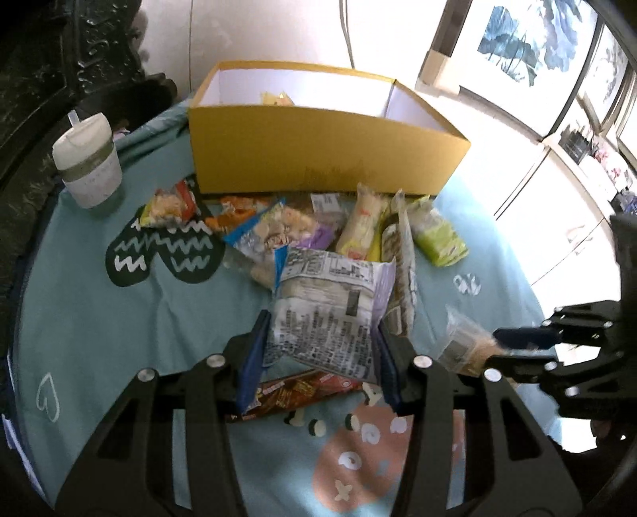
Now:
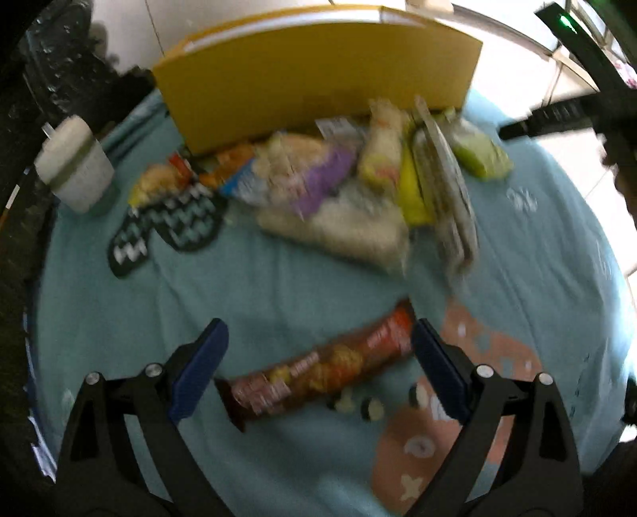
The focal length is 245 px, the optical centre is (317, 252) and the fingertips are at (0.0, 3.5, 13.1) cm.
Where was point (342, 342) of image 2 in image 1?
[302, 376]
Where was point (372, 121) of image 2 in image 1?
[356, 207]
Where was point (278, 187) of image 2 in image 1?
[271, 250]
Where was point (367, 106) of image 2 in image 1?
[355, 189]
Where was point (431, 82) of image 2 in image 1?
[415, 174]
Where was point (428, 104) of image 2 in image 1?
[407, 193]
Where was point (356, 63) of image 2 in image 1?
[357, 152]
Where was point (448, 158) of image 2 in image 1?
[408, 249]
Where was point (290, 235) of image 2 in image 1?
[273, 289]
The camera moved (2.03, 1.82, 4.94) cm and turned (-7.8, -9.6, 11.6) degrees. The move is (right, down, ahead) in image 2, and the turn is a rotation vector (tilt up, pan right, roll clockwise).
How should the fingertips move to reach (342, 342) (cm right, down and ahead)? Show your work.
Match in image 1: (302, 376)
Lens distortion: small
Without the rotation = (302, 376) rotated by (7.8, 9.6, -11.6) degrees = (364, 334)
Disparity in x = 364 - 342 = 22 px
Pixels from centre = 364 - 317 = 47 px
Depth = (focal length × move right - pixels from centre × move ahead) / disparity = (245 × 2.03 - 47 × 4.94) / 22 = (497.35 - 232.18) / 22 = 265.17 / 22 = 12.1 cm
Right of the camera ≈ 1.3 cm
Down from the camera ≈ 4.6 cm
From the fingertips = (right, down, depth) - fingertips = (1.3, 4.6, 12.1) - (0.0, 3.5, 13.1) = (1.3, 1.1, -1.0) cm
Between the fingers? yes
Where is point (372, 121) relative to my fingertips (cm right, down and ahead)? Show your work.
Match in image 1: (356, 207)
Lens distortion: too large to triangulate
Estimated depth ≈ 17.5 cm
Right of the camera ≈ 4.5 cm
Down from the camera ≈ -10.6 cm
From the fingertips = (right, down, depth) - fingertips = (4.5, -10.6, 17.5) - (0.0, 3.5, 13.1) = (4.5, -14.1, 4.4) cm
Between the fingers? no
